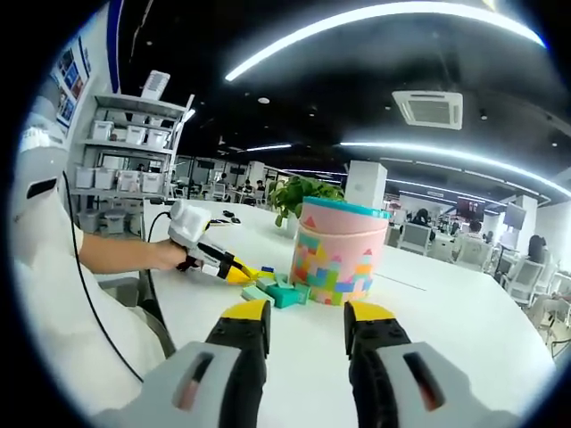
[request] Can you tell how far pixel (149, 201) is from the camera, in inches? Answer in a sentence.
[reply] Pixel (149, 201) lies at roughly 42.5 in from the camera.
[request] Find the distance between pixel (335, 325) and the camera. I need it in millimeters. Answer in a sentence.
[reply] Along the camera's viewing axis, pixel (335, 325) is 280 mm out.
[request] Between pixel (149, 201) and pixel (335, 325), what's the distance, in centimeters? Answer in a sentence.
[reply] As the crow flies, pixel (149, 201) to pixel (335, 325) is 148.0 cm.
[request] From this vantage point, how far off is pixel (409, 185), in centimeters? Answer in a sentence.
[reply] Pixel (409, 185) is at a depth of 524.3 cm.
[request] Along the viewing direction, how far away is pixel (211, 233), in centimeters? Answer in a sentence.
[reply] Along the camera's viewing axis, pixel (211, 233) is 68.4 cm out.
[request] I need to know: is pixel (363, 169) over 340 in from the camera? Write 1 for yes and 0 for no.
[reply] 0
